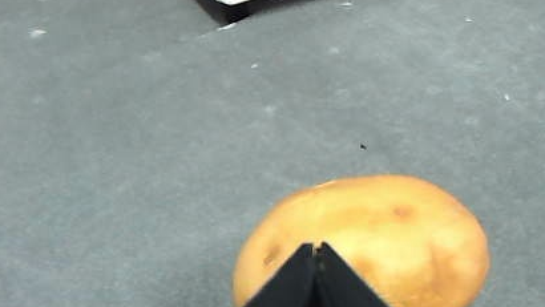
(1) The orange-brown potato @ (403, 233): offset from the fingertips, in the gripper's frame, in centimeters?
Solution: Right: 3 centimeters, down: 3 centimeters, forward: 7 centimeters.
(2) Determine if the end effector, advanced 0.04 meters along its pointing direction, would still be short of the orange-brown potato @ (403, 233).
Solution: Yes.
